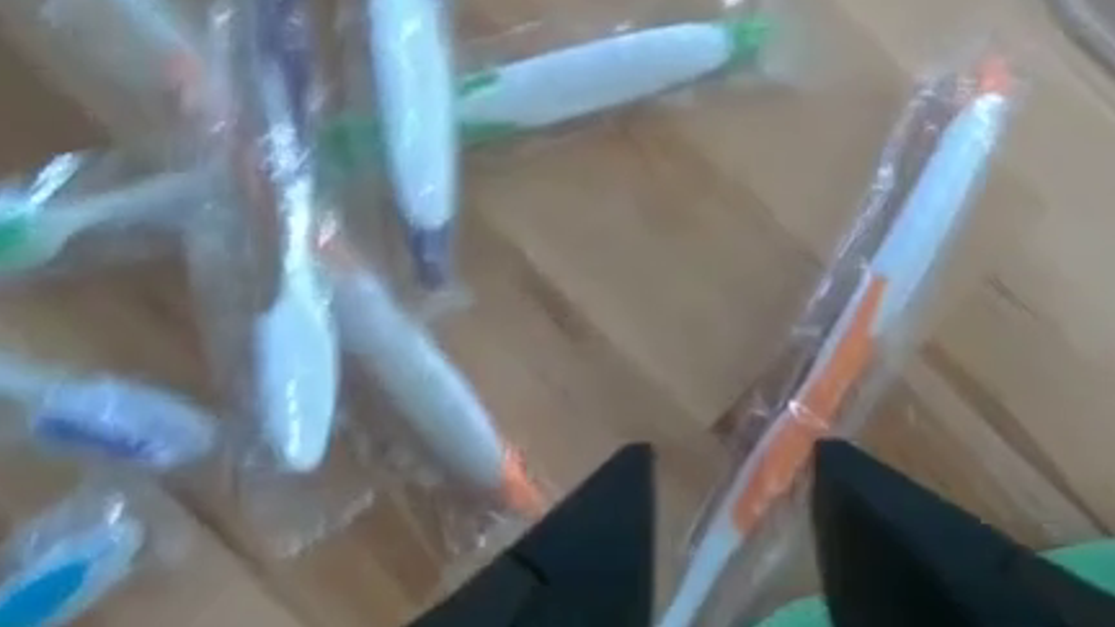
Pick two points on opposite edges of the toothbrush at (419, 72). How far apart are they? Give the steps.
Real size ≈ 1.5 cm
Edge pixels: (372, 79), (449, 69)
Size in pixels = √((449 - 372)² + (79 - 69)²) = 78 px
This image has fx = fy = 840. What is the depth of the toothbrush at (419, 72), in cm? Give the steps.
Distance from the camera = focal length × real size / size in pixels = 840 × 1.5 / 78 = 16.2 cm
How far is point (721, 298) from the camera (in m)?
0.176
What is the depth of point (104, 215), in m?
0.170
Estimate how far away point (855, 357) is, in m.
0.173
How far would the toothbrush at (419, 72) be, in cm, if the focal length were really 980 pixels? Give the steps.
Distance from the camera = focal length × real size / size in pixels = 980 × 1.5 / 78 = 18.8 cm
